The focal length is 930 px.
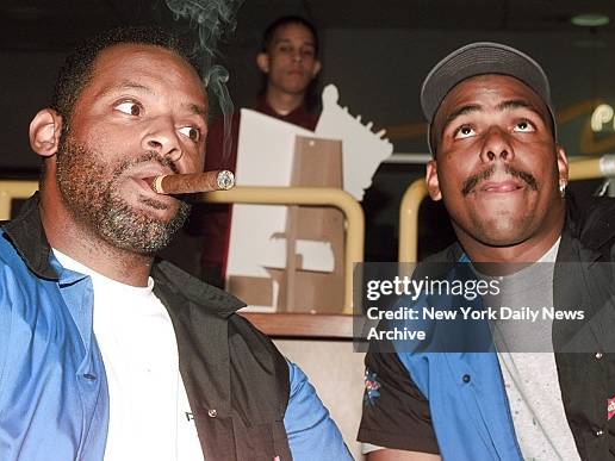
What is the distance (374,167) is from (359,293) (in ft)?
2.96

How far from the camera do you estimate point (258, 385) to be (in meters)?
1.75

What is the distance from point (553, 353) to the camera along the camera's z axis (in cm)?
190

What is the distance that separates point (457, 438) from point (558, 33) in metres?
5.33

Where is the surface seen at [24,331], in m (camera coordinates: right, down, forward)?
(-0.43, 0.16, 1.42)

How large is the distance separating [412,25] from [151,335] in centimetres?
534

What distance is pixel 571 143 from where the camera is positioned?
655 centimetres

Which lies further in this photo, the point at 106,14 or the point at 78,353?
the point at 106,14

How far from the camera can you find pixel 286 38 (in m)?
3.38

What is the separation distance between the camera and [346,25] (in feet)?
22.0

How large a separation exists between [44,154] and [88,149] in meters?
0.12

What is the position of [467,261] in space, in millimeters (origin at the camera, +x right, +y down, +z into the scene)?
(354, 68, 2061)

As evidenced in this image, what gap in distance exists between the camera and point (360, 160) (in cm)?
308

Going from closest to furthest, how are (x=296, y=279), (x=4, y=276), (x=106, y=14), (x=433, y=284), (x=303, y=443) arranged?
(x=4, y=276) < (x=303, y=443) < (x=433, y=284) < (x=296, y=279) < (x=106, y=14)

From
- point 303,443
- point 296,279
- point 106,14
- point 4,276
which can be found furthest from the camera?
point 106,14

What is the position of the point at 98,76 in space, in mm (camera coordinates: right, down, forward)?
(-393, -289, 1736)

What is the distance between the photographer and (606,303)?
1.91 meters

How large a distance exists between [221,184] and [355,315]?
2.69 ft

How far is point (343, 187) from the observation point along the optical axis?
300cm

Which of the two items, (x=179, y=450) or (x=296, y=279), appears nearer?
(x=179, y=450)

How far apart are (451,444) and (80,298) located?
31.8 inches

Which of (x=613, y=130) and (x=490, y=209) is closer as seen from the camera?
(x=490, y=209)

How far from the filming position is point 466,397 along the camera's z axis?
1.89m
